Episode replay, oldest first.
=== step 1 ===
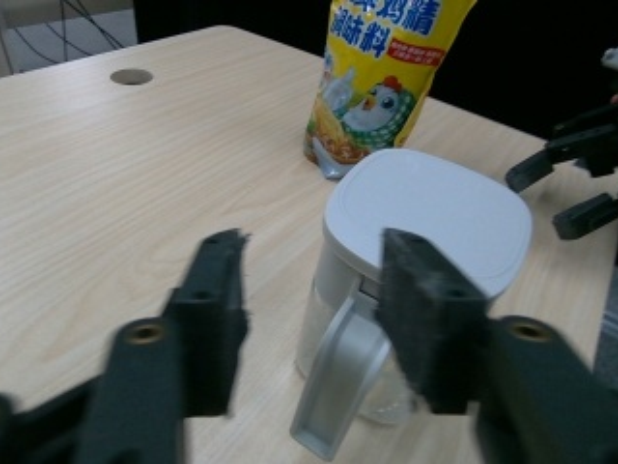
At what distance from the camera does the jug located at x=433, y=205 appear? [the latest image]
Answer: 17.5 cm
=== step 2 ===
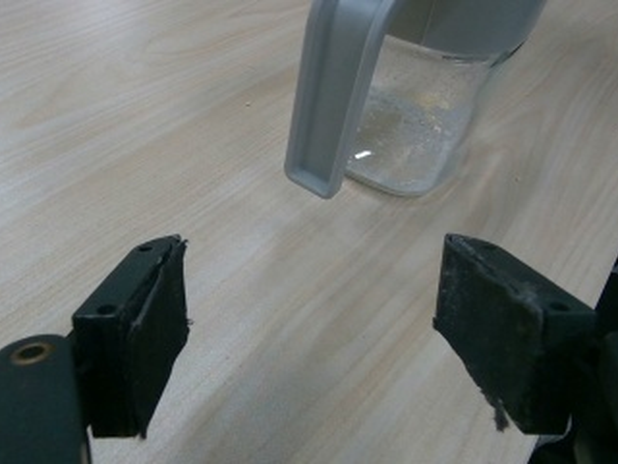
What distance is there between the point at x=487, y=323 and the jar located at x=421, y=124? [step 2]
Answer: 9.9 cm
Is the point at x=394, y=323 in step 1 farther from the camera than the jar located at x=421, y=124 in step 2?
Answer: no
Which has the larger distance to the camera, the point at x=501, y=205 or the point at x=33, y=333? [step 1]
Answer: the point at x=33, y=333
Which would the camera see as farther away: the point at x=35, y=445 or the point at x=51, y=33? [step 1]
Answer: the point at x=51, y=33
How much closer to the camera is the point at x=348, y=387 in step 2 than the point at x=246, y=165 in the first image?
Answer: 24.2 cm
